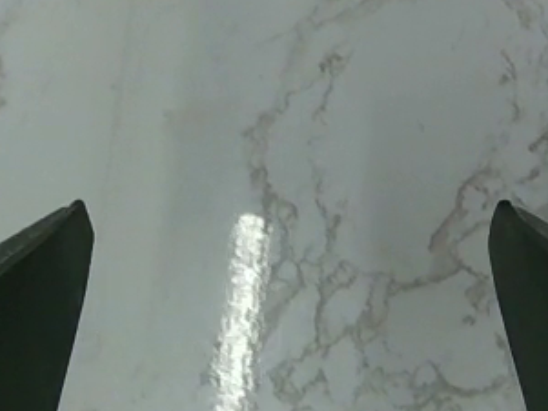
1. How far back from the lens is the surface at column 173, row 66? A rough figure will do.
11in
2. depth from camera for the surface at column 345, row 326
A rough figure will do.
10in
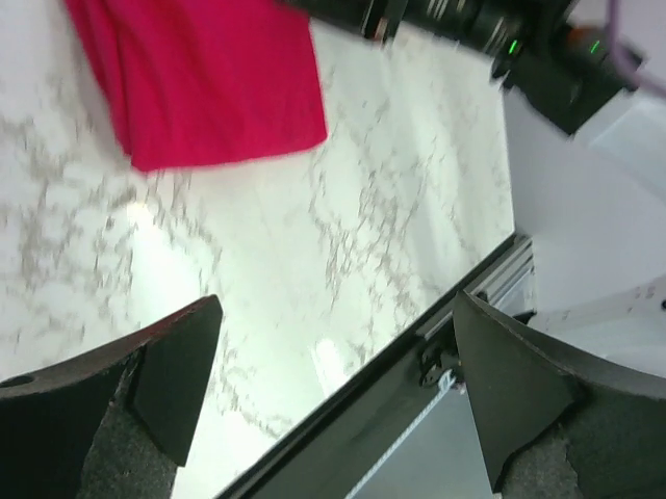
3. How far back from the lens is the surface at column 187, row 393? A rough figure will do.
5in
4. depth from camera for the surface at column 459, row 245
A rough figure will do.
26in
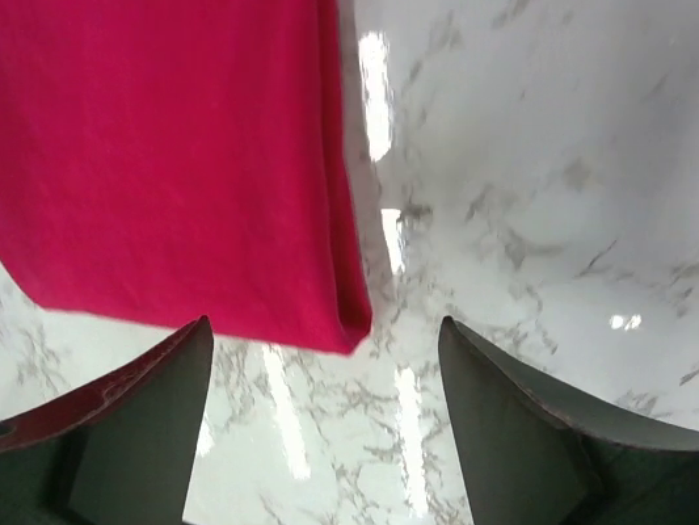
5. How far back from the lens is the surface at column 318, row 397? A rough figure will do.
9in
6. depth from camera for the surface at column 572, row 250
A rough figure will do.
6in
